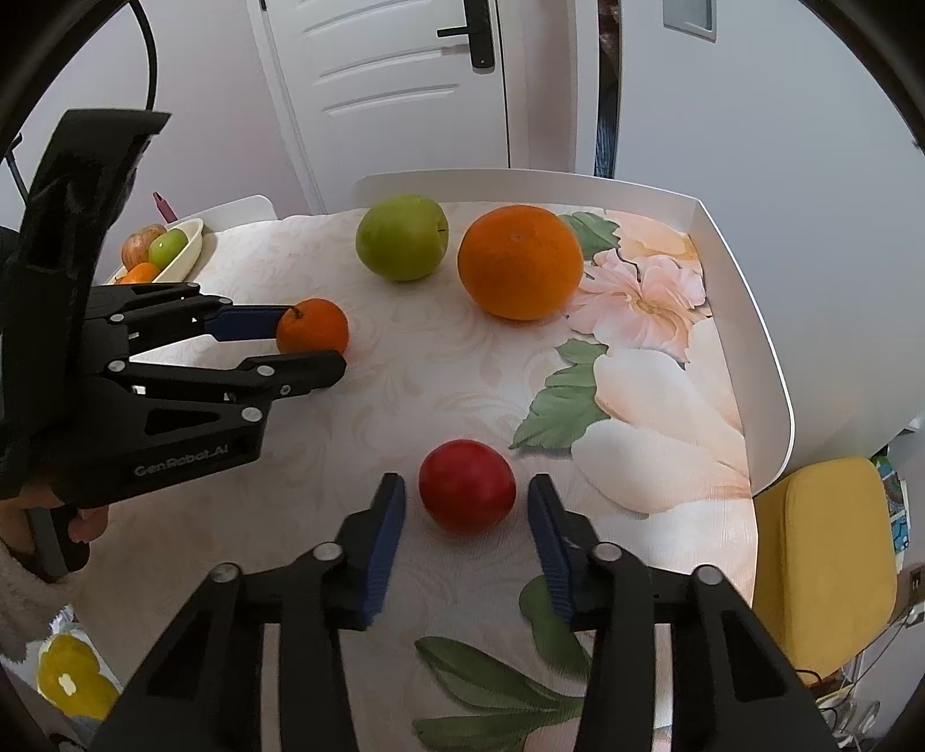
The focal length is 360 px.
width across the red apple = 3.0 cm
